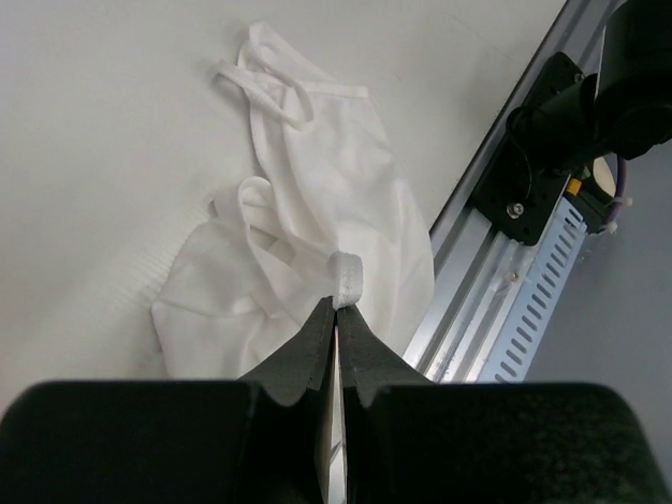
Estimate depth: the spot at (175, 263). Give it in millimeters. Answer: Approximately 253 millimeters
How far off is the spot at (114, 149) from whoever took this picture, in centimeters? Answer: Approximately 25.3 centimeters
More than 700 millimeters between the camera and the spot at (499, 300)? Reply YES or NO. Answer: NO
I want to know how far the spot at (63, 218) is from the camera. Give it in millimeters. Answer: Approximately 237 millimeters
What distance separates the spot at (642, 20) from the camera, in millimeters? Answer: Approximately 265 millimeters
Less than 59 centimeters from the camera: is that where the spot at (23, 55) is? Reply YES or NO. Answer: YES
